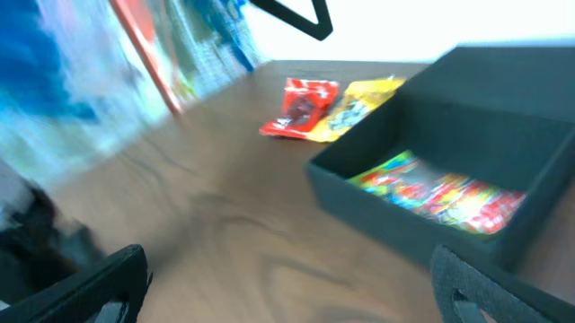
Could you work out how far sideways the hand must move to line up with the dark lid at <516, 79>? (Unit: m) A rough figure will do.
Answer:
right 0.27 m
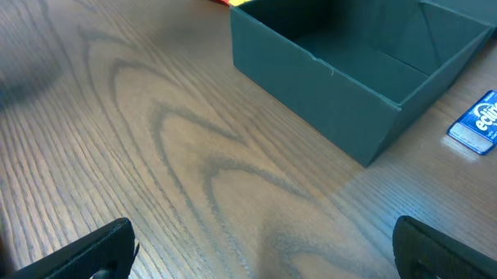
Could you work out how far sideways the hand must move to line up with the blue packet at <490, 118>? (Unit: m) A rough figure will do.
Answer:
right 0.23 m
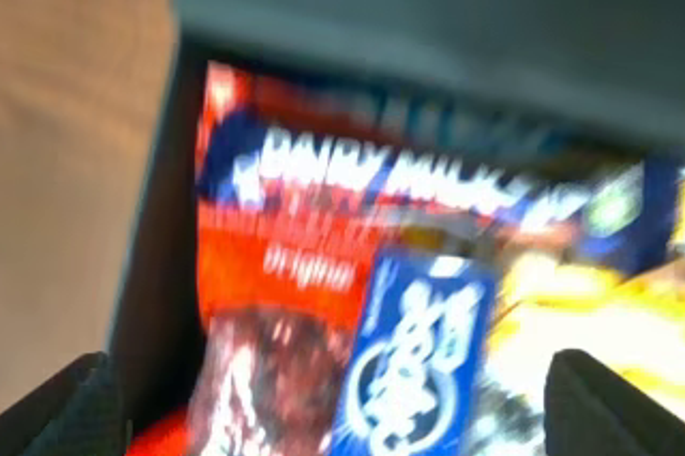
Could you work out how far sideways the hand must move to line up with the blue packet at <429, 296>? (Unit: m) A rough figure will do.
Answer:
right 0.03 m
